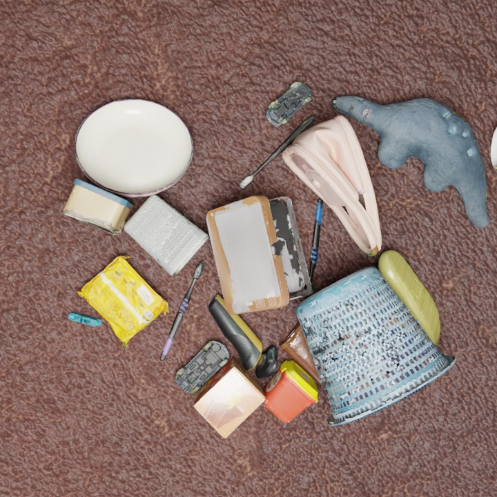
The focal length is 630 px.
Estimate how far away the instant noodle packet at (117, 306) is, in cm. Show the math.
Edges: (99, 272), (146, 326)
Actual size ≈ 12.2 cm
Apparent size = √((146 - 99)² + (326 - 272)²) = 72 px
Depth = focal length × actual size / apparent size = 630 × 12.2 / 72 = 106.8 cm
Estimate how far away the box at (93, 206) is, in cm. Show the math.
Edges: (69, 195), (126, 219)
Actual size ≈ 9.9 cm
Apparent size = √((126 - 69)² + (219 - 195)²) = 62 px
Depth = focal length × actual size / apparent size = 630 × 9.9 / 62 = 100.6 cm
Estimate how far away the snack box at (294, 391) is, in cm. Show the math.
Edges: (308, 373), (272, 413)
Actual size ≈ 9.2 cm
Apparent size = √((308 - 272)² + (413 - 373)²) = 54 px
Depth = focal length × actual size / apparent size = 630 × 9.2 / 54 = 107.3 cm
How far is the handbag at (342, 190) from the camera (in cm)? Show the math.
Edges: (289, 145), (380, 249)
Actual size ≈ 22.7 cm
Apparent size = √((380 - 289)² + (249 - 145)²) = 138 px
Depth = focal length × actual size / apparent size = 630 × 22.7 / 138 = 103.6 cm
